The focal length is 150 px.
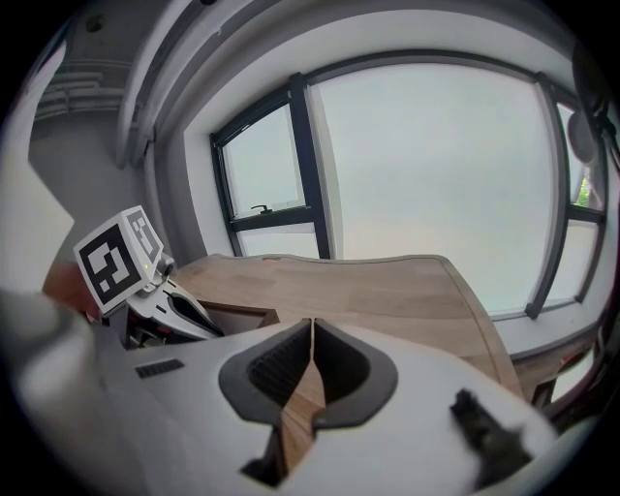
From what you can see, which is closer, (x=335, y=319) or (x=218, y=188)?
(x=335, y=319)

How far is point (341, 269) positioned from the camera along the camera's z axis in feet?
1.490

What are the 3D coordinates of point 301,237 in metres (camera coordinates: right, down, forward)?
(-0.077, -0.063, 1.033)

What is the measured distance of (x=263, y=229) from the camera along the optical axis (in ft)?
3.831

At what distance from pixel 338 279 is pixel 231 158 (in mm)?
1392

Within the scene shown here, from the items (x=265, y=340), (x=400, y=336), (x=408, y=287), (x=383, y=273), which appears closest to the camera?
(x=265, y=340)

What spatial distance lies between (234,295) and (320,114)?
3.444ft

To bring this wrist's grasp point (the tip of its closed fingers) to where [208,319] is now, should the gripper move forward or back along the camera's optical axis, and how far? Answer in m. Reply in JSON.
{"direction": "forward", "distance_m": 0.060}

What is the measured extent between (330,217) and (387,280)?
1.948 ft

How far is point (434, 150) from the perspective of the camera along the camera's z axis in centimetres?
54.6

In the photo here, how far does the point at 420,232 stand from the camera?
0.723 m

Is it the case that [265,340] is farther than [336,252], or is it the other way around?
[336,252]

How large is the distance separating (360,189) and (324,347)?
2.824 feet

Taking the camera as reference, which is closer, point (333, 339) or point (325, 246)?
point (333, 339)

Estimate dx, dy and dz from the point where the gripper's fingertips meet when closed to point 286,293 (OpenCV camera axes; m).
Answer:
(-0.063, 0.071, 0.271)

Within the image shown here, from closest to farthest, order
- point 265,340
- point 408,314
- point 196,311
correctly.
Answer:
point 265,340, point 196,311, point 408,314

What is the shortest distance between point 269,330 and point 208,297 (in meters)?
0.462

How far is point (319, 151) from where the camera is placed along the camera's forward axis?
748mm

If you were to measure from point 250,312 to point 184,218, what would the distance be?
1538 millimetres

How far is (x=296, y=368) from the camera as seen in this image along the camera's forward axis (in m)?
0.078

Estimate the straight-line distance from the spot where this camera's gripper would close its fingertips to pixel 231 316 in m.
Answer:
0.147

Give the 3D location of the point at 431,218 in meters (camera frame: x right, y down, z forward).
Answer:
(0.658, -0.156, 0.671)

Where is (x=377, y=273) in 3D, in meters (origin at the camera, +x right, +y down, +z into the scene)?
(0.183, 0.076, 0.390)

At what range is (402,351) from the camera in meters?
0.054

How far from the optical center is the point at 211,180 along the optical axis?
3.604ft

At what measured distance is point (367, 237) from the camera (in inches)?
34.52

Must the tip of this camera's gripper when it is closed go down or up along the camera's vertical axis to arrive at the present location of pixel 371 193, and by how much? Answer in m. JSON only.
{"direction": "up", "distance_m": 0.360}
